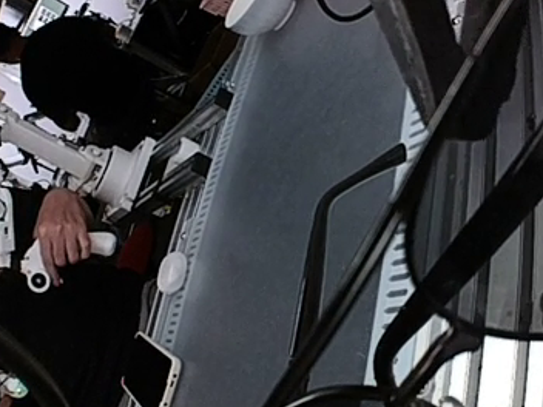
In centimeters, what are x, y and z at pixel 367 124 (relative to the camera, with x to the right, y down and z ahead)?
(8.0, -6.6, 43.1)

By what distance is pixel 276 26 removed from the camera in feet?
2.368

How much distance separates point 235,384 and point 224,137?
37.2cm

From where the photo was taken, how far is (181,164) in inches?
30.04

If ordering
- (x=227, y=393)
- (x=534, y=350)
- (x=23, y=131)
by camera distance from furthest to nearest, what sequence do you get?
(x=23, y=131) → (x=227, y=393) → (x=534, y=350)

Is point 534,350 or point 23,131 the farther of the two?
point 23,131

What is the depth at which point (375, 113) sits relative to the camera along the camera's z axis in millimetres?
429

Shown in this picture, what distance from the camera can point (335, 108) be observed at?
1.609ft

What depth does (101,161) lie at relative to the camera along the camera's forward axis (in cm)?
95.5

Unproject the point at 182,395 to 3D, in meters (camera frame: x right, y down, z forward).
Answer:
(-0.097, 0.201, 0.527)

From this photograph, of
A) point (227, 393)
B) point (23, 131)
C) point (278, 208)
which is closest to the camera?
point (227, 393)

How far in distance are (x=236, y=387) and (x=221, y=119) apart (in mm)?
441

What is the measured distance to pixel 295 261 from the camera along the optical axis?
1.453ft

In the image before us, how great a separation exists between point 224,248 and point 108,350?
42.2 cm

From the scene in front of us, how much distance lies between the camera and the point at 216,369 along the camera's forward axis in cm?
48.8

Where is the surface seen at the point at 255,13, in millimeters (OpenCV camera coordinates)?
(-26, -258, 685)

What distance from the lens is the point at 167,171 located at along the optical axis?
32.99 inches

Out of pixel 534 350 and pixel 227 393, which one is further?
pixel 227 393

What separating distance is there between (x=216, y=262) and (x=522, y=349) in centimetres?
38.9

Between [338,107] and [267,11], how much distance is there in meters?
0.274

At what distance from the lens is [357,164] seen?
16.57 inches

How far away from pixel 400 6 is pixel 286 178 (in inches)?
17.17
